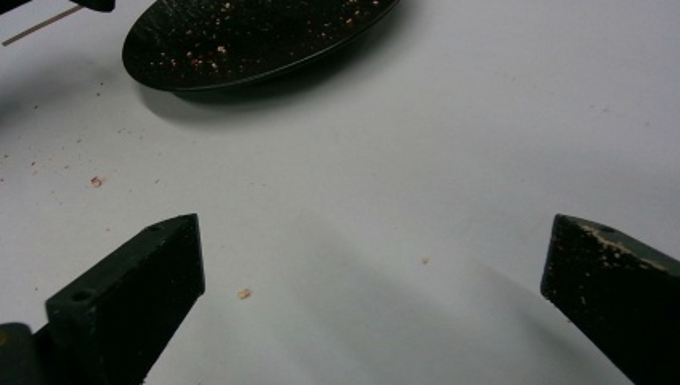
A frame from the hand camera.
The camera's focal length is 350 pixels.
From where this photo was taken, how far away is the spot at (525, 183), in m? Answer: About 0.136 metres
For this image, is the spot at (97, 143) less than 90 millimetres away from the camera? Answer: No
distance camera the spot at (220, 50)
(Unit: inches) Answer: About 9.1 inches
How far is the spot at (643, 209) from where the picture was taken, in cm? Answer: About 12.0 centimetres
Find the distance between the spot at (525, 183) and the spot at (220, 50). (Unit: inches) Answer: About 7.9 inches
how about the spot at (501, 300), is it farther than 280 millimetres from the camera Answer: No
